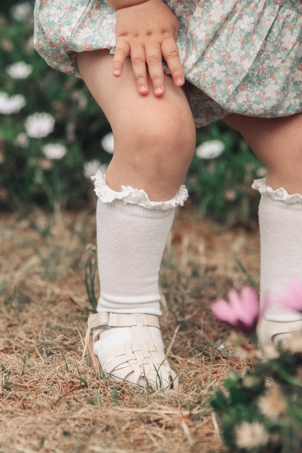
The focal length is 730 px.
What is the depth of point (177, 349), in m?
0.810
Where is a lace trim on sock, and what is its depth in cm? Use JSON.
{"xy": [135, 195], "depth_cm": 70.2}
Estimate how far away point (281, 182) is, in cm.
76.1
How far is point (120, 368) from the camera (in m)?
0.716
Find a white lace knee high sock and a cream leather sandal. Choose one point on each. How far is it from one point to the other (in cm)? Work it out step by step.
White lace knee high sock: at (130, 254), depth: about 72.7 cm
Cream leather sandal: at (132, 350), depth: about 72.1 cm
Gap across the image: about 9.4 cm
Depth gap = 72.7 - 72.1 = 0.6 cm
Distance = sqrt(gap across the image^2 + depth gap^2) = sqrt(9.4^2 + 0.6^2) = 9.4 cm
